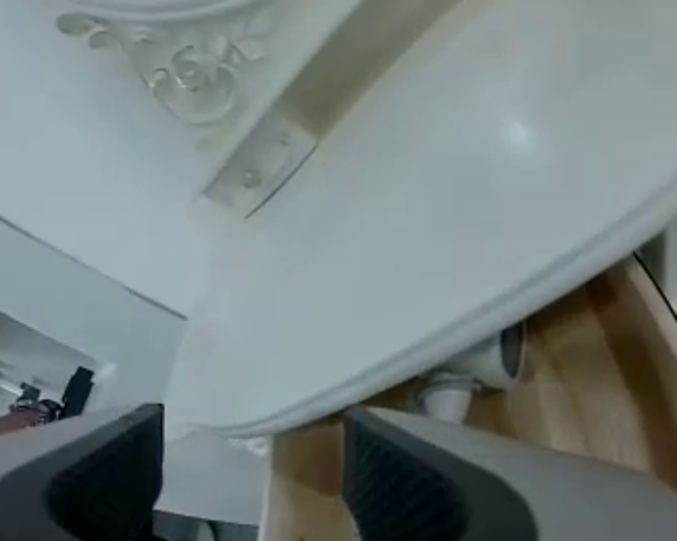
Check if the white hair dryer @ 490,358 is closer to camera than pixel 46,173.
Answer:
Yes.
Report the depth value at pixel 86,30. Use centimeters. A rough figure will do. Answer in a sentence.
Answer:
Pixel 86,30 has a depth from the camera of 28 cm.
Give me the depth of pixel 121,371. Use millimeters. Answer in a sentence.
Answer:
The distance from the camera to pixel 121,371 is 696 mm.
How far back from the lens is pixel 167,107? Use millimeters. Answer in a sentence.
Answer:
The distance from the camera to pixel 167,107 is 388 mm.
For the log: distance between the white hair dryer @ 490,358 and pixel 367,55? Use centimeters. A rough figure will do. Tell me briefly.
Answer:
Straight-line distance, the white hair dryer @ 490,358 to pixel 367,55: 34 cm.
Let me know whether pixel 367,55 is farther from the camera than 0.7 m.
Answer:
No.
